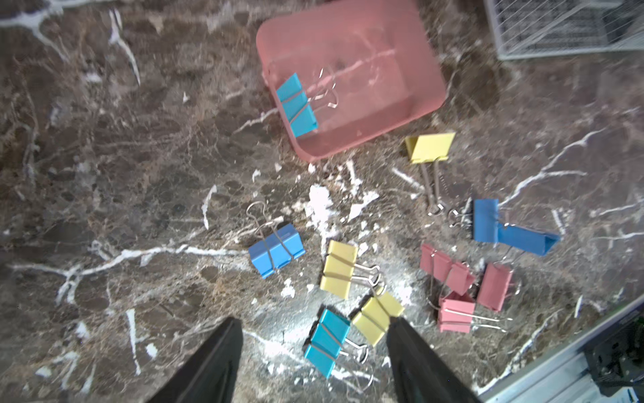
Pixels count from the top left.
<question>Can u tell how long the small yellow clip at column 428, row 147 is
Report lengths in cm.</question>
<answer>The estimated length of the small yellow clip at column 428, row 147 is 5.4 cm.</answer>
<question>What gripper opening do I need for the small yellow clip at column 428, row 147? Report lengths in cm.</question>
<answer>The small yellow clip at column 428, row 147 measures 3.4 cm across.</answer>
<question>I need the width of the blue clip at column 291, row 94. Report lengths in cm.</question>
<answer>The physical width of the blue clip at column 291, row 94 comes out to 2.9 cm.</answer>
